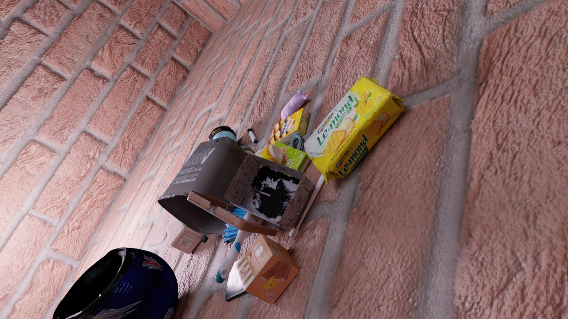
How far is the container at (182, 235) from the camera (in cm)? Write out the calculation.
Edges: (165, 227), (196, 246)
Physical span ≈ 12.0 cm
Apparent span = √((196 - 165)² + (246 - 227)²) = 36 px
Focal length ≈ 410 px
Depth = focal length · physical span / apparent span = 410 · 12.0 / 36 = 136.7 cm
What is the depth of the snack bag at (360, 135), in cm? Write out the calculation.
Edges: (386, 89), (317, 169)
Physical span ≈ 23.6 cm
Apparent span = √((386 - 317)² + (169 - 89)²) = 106 px
Depth = focal length · physical span / apparent span = 410 · 23.6 / 106 = 91.3 cm
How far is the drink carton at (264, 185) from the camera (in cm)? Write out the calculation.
Edges: (251, 186), (277, 186)
Physical span ≈ 6.8 cm
Apparent span = 277 - 251 = 26 px
Depth = focal length · physical span / apparent span = 410 · 6.8 / 26 = 107.2 cm
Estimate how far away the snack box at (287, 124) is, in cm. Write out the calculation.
Edges: (269, 141), (309, 117)
Physical span ≈ 13.9 cm
Apparent span = √((309 - 269)² + (141 - 117)²) = 47 px
Depth = focal length · physical span / apparent span = 410 · 13.9 / 47 = 121.3 cm
